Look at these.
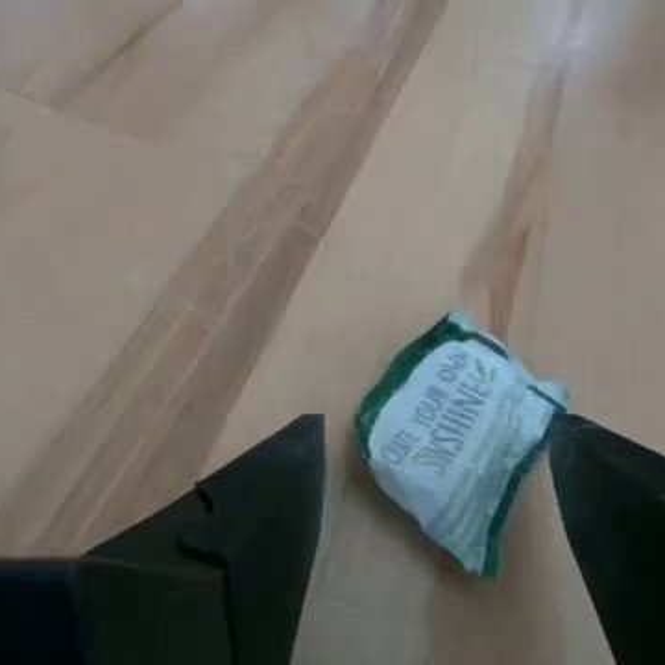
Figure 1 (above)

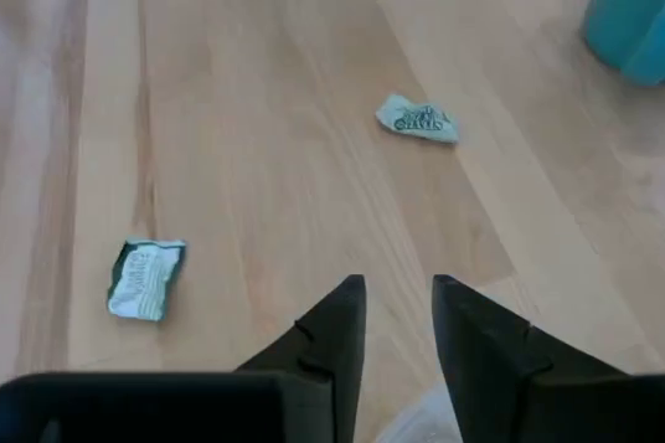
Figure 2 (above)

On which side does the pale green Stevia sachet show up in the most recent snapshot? left
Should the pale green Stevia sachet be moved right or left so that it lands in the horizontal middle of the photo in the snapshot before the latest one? left
